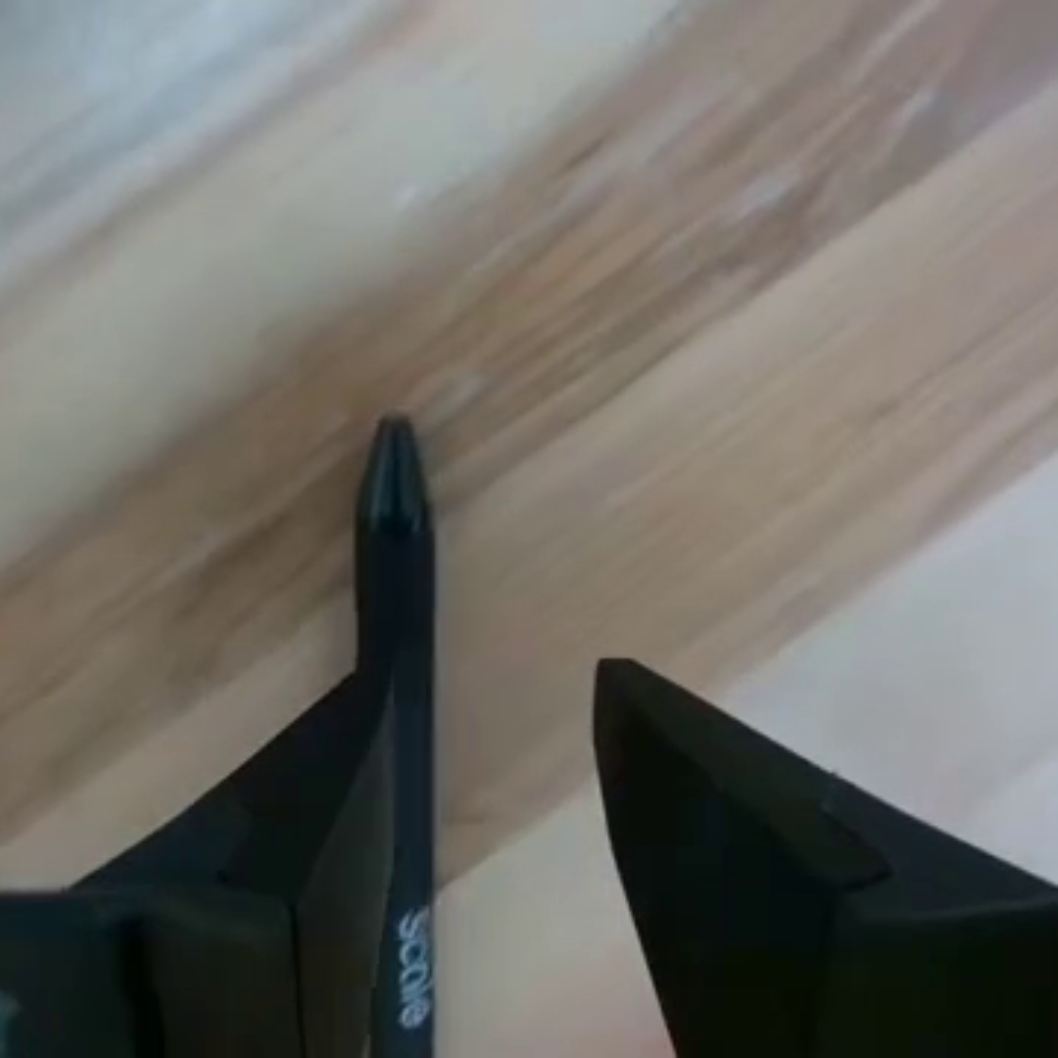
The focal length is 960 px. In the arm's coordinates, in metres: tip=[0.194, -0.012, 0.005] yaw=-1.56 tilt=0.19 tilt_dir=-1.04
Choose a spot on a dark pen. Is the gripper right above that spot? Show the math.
Dark pen: pixel (395, 636)
Going straight down, the gripper lands at: (457, 648)
Gap right in the picture ≈ -0.009 m
Gap up in the picture ≈ 0.004 m
Picture right, in the arm's axes = (cos(yaw), sin(yaw)) = (cos(-1.56), sin(-1.56)) = (0.011, -1.000)
Picture up, in the arm's axes = (-sin(yaw), cos(yaw)) = (1.000, 0.011)
Move = gap right * picture right + gap up * picture up = -0.009 * (0.011, -1.000) + 0.004 * (1.000, 0.011) = (0.004, 0.009) m
Goal = tip + move = (0.194, -0.012) + (0.004, 0.009) = (0.198, -0.003) m
Length of the move = sqrt(0.004^2 + 0.009^2) = 0.010 m
Lined up (within 0.02 m)? 0.010 < 0.02, so yes
